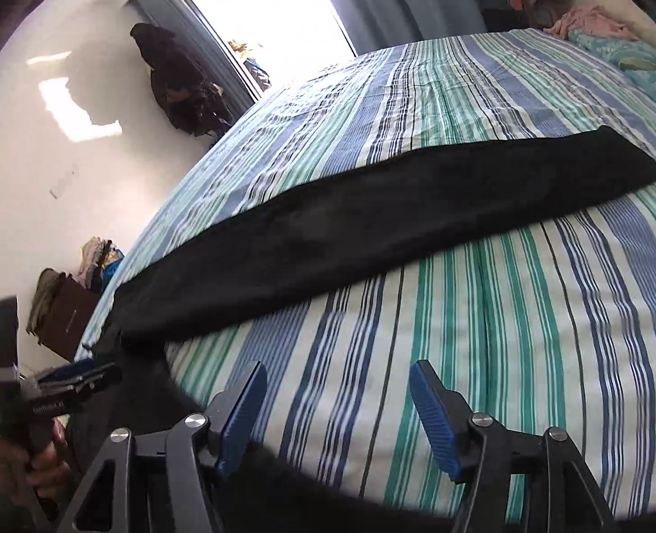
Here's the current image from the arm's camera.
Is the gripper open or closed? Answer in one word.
Open
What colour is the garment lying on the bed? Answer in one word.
Black
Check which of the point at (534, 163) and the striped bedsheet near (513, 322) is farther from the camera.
point at (534, 163)
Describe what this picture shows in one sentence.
A gripper with two blue-tipped fingers is held over a bed with a striped sheet, on which a long black garment is spread out, with a shiny floor and some scattered items beyond.
